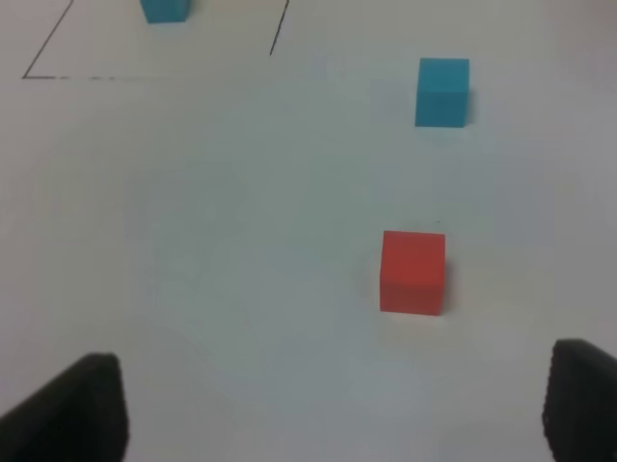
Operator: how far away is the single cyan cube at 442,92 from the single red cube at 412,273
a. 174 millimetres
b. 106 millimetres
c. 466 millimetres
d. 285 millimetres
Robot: a
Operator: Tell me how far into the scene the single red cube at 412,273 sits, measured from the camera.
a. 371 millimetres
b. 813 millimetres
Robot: a
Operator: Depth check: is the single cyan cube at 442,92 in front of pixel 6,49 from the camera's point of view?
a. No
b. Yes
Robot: b
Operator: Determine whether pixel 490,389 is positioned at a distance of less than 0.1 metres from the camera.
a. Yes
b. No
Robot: b
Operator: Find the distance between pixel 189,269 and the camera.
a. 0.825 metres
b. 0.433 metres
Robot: b
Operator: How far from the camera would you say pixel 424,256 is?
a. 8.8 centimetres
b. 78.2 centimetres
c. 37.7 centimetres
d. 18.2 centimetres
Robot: c
